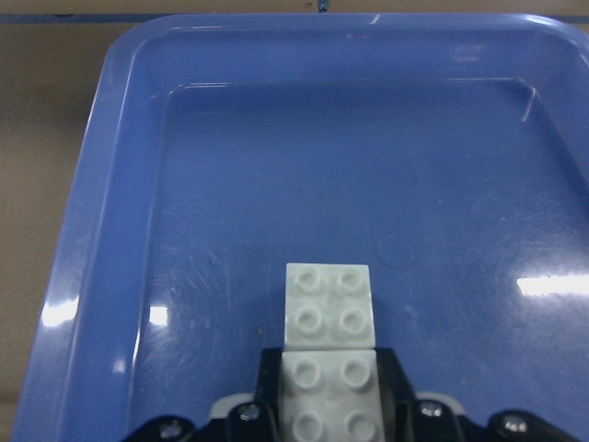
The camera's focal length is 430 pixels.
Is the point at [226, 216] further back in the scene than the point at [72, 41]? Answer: Nope
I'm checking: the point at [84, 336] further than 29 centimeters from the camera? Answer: Nope
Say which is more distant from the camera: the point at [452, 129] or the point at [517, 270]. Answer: Out of the point at [452, 129] and the point at [517, 270], the one further from the camera is the point at [452, 129].
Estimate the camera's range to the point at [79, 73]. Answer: Relative to the camera, the point at [79, 73] sits at a depth of 25.3 centimeters.
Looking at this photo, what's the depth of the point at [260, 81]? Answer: The point at [260, 81] appears at a camera distance of 25.5 centimeters.
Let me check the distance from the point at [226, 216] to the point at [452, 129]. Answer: distance from the point at [226, 216] to the point at [452, 129] is roughly 13.4 centimeters
